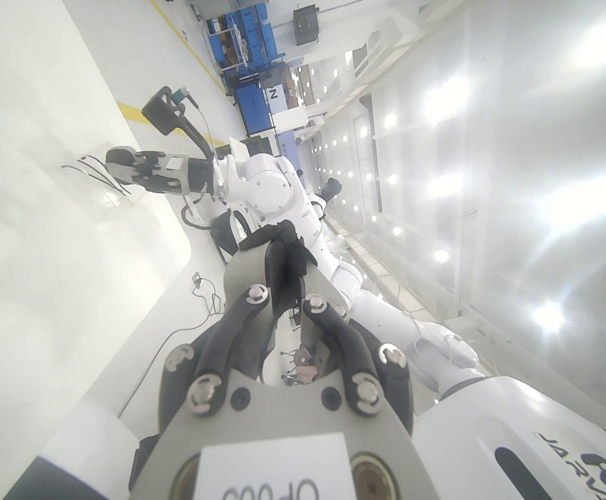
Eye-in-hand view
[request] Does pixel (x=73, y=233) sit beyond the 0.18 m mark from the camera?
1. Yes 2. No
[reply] 1
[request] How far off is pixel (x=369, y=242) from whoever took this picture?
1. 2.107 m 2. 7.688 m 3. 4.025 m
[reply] 2
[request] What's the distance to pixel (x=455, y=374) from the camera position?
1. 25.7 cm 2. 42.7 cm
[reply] 2
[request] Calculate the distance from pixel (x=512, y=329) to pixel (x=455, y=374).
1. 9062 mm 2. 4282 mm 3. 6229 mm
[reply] 3
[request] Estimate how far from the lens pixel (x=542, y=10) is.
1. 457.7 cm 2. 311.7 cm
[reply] 2
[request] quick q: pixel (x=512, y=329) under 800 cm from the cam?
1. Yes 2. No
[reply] 1
